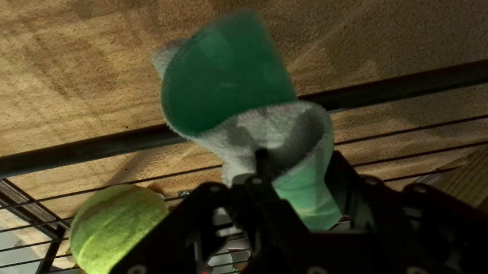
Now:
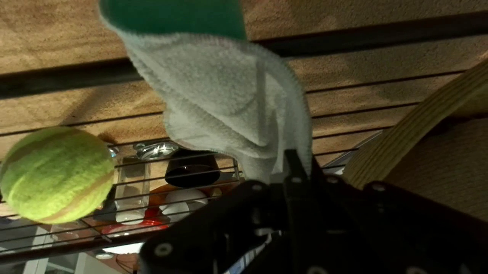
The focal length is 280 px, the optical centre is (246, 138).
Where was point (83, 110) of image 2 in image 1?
[135, 163]
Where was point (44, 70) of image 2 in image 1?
[114, 135]
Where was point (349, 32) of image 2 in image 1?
[400, 80]
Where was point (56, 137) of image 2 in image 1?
[121, 196]
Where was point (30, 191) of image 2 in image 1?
[98, 249]
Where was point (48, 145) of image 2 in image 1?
[115, 204]
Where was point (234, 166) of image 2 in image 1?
hidden
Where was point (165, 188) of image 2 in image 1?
hidden
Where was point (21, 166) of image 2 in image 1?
[92, 225]
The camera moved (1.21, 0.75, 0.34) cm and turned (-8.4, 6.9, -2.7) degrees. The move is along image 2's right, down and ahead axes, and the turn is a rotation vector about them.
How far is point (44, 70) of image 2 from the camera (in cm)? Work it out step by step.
In image 1: (114, 135)
Lens distortion: small
With the camera's turn undone = (114, 135) rotated by (8.4, -6.9, 2.7) degrees = (69, 84)
Shift in x = 69 - 44 = 25 px
Pixels from centre = 69 - 246 = -177 px
Depth = (focal length * move right - pixels from centre * move ahead) / shift = (280 * 1.21 - (-177) * 0.34) / 25 = (338.8 - (-60.18)) / 25 = 398.98 / 25 = 16.0 cm
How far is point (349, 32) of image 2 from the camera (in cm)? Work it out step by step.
In image 1: (400, 80)
Lens distortion: small
With the camera's turn undone = (400, 80) rotated by (8.4, -6.9, 2.7) degrees = (367, 47)
Shift in x = 367 - 349 = 18 px
Pixels from centre = 367 - 246 = 121 px
Depth = (focal length * move right - pixels from centre * move ahead) / shift = (280 * 1.21 - 121 * 0.34) / 18 = (338.8 - 41.14) / 18 = 297.66 / 18 = 16.5 cm
